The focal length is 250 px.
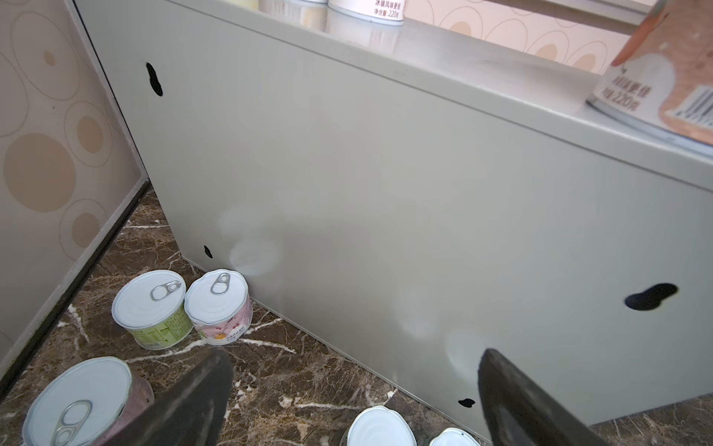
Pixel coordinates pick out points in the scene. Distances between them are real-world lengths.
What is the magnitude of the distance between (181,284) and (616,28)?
38.27 inches

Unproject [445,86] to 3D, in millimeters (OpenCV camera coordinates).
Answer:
(47, -65, 127)

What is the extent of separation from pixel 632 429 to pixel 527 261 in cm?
44.4

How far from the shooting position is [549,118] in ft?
0.381

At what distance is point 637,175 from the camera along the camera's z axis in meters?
0.114

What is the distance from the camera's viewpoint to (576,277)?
15.2 centimetres

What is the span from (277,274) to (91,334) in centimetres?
26.0

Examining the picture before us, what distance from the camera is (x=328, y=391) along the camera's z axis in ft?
1.084

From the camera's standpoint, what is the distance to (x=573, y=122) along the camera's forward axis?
0.114 meters

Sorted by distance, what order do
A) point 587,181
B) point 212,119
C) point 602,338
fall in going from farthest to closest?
1. point 212,119
2. point 602,338
3. point 587,181

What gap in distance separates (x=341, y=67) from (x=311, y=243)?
5.88 inches

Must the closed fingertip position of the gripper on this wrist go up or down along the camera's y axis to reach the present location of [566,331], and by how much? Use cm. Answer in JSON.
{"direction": "down", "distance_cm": 2.1}

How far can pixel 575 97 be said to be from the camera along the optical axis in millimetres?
142

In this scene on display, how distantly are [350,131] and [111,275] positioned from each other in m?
0.449

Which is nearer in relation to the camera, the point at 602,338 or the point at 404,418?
the point at 602,338

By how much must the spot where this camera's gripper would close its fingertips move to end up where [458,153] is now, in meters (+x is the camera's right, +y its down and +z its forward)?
(0.060, -0.088, 0.047)

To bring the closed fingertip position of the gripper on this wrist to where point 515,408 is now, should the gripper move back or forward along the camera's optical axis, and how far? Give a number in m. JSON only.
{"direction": "back", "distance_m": 0.020}

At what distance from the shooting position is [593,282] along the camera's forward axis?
149 millimetres

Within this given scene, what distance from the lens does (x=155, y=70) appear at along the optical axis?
206 millimetres

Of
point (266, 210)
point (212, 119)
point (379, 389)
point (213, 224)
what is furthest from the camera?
point (379, 389)

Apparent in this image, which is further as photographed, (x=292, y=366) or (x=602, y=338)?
(x=292, y=366)

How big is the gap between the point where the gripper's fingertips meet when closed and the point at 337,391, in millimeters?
286

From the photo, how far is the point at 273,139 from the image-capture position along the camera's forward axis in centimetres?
19.4

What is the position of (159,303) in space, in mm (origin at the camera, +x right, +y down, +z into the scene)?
(-241, 93, 309)

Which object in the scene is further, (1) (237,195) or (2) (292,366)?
(2) (292,366)

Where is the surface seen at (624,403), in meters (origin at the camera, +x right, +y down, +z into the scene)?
(0.206, 0.128, 0.189)

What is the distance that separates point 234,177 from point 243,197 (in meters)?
0.021
